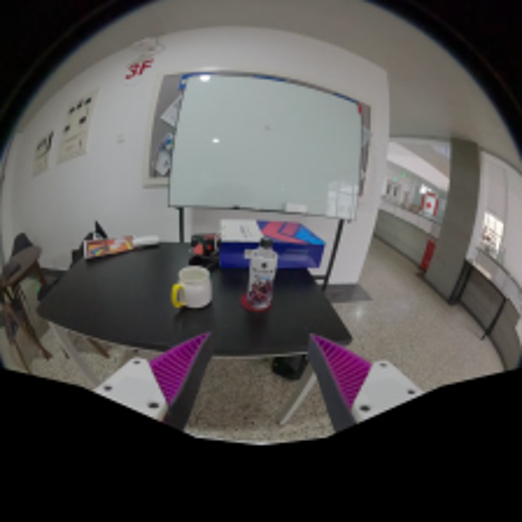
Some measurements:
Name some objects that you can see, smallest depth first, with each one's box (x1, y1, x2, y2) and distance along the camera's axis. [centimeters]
- clear plastic bottle: [247, 238, 277, 310], 47.2 cm
- white mug: [172, 266, 212, 308], 48.2 cm
- black and red object: [189, 233, 221, 268], 75.1 cm
- blue cardboard box: [219, 219, 324, 268], 75.2 cm
- whiteboard: [170, 75, 364, 219], 103.5 cm
- black bag: [273, 354, 308, 380], 112.0 cm
- black and red object: [419, 240, 436, 273], 277.7 cm

